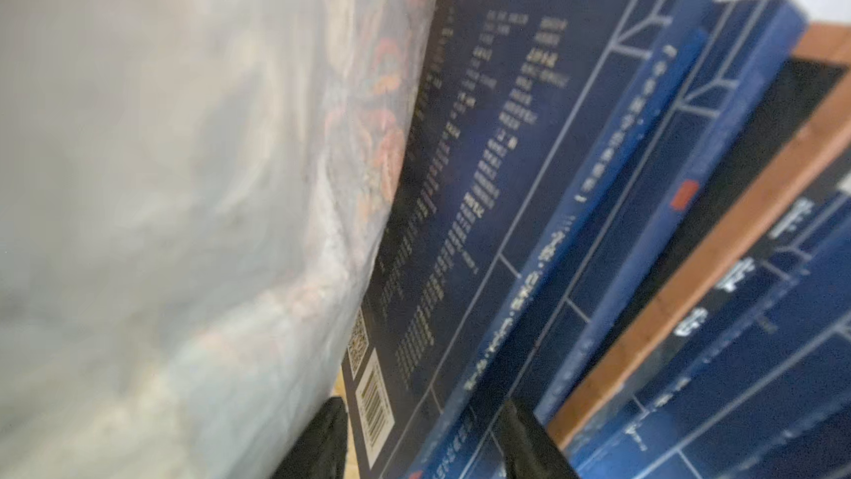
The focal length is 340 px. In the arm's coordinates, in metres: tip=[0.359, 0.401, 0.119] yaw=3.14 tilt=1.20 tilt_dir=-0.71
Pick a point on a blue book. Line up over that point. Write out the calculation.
Blue book: pixel (494, 167)
Going straight down, the gripper lands at: (434, 416)
Error right in the picture ≈ 0.024 m
Error up in the picture ≈ 0.063 m
Picture right, in the arm's axes = (cos(yaw), sin(yaw)) = (cos(3.14), sin(3.14)) = (-1.000, 0.002)
Picture up, in the arm's axes = (-sin(yaw), cos(yaw)) = (-0.002, -1.000)
Move = error right * picture right + error up * picture up = 0.024 * (-1.000, 0.002) + 0.063 * (-0.002, -1.000) = (-0.024, -0.063) m
New position = tip + move = (0.359, 0.401) + (-0.024, -0.063) = (0.335, 0.338) m
Distance to move = sqrt((-0.024)^2 + (-0.063)^2) = 0.067 m
Lined up before the move (within 0.02 m)? 0.067 >= 0.02, so no
